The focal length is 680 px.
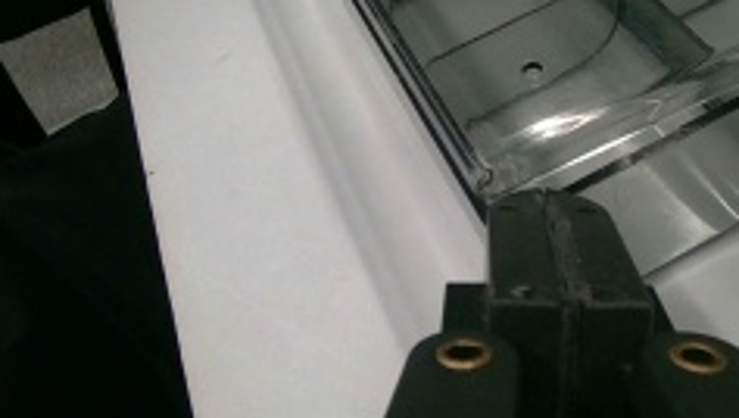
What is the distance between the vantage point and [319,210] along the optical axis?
178 mm

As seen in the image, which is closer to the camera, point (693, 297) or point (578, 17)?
point (693, 297)

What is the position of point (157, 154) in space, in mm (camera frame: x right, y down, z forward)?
(-61, -16, 210)

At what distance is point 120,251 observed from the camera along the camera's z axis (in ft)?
0.995

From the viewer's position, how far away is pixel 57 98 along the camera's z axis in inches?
53.14

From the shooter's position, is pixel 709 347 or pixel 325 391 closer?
pixel 709 347

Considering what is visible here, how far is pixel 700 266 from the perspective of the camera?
134mm

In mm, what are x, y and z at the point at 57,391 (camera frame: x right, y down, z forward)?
(-107, 63, 256)

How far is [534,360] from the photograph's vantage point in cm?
7.4

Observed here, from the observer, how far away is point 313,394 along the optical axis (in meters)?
0.149

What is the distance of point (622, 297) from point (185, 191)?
15.0cm

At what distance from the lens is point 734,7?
16.6 centimetres

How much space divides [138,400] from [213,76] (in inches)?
5.11

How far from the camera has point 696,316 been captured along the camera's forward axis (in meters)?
0.128

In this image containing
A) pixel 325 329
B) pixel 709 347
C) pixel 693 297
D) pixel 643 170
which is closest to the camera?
pixel 709 347

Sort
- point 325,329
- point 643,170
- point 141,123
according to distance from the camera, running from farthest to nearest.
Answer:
point 141,123, point 325,329, point 643,170

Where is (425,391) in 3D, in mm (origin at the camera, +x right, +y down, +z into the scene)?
(5, 17, 65)

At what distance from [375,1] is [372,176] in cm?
5.5

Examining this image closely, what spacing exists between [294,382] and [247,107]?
0.298ft

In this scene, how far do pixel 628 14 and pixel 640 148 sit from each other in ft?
0.218

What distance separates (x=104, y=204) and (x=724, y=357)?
294 millimetres

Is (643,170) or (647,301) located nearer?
(647,301)

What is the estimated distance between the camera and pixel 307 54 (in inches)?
8.48
